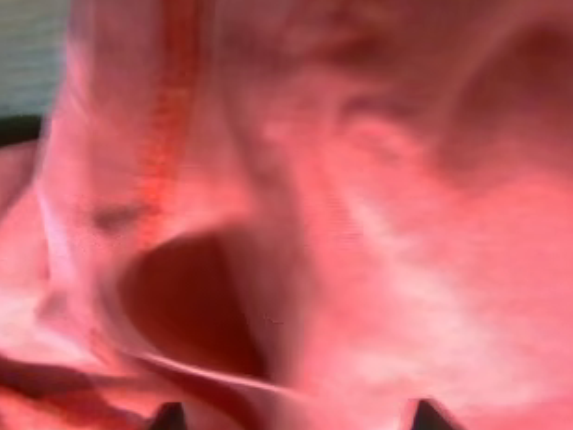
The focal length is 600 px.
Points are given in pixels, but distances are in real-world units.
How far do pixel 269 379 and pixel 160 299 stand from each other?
3.6 centimetres

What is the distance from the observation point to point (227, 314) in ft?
0.503

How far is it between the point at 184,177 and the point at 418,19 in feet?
0.203

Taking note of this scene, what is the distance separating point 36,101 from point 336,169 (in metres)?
0.080

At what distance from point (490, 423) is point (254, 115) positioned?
4.29 inches

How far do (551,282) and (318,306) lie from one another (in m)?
0.058

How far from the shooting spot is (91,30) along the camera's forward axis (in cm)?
12.4

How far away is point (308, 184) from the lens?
5.37 inches

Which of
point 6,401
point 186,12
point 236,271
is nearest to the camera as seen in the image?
point 186,12

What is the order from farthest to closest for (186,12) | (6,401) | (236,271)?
(6,401) → (236,271) → (186,12)

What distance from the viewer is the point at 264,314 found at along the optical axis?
0.152m

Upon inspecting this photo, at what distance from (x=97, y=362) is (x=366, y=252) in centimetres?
8.2

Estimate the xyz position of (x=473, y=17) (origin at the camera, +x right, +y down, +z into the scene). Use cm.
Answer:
(4.1, -4.3, 13.1)

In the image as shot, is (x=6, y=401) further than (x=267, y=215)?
Yes

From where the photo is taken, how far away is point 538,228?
14.0 centimetres

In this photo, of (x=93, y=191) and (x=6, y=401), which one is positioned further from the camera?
(x=6, y=401)

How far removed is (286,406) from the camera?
161 millimetres

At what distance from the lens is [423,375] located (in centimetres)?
15.8

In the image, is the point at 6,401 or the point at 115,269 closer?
the point at 115,269

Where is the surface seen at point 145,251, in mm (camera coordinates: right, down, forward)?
(-33, 9, 142)

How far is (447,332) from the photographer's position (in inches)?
5.96

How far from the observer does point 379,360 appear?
6.10 inches

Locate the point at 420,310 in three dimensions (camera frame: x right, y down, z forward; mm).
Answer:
(33, 24, 148)
